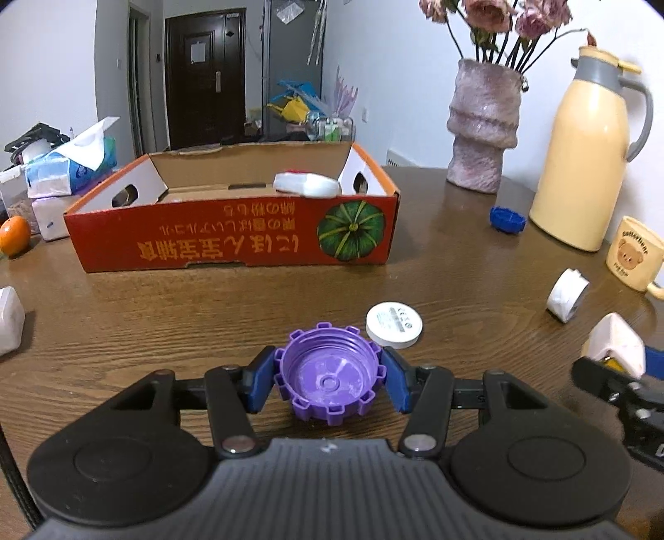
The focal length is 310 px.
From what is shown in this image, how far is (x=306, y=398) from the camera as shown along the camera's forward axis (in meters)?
0.136

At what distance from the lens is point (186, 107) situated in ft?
12.036

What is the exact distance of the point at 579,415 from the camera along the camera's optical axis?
0.152m

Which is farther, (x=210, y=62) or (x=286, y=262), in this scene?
(x=210, y=62)

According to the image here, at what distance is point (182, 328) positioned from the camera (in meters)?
0.212

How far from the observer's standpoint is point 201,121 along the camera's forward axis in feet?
12.675

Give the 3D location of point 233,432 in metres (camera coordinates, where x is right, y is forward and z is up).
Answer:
(-0.023, 0.064, -0.036)

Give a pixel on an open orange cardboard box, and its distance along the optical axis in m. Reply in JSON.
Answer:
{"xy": [233, 241], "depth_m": 0.259}

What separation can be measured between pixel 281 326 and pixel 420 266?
150mm

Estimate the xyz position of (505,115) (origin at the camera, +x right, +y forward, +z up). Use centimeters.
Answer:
(29.3, 40.9, 27.1)

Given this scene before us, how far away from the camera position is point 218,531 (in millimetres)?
34

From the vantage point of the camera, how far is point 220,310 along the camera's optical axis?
232 mm

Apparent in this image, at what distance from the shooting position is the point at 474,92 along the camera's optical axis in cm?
41.0

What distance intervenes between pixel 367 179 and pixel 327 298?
0.538 feet

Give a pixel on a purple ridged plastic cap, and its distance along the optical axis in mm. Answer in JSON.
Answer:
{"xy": [330, 372], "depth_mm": 147}

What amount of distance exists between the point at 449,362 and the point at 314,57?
3016 millimetres

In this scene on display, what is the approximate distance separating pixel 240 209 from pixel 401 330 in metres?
0.156

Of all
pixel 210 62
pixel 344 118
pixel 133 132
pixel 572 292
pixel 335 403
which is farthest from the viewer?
pixel 210 62

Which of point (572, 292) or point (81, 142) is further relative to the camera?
point (81, 142)
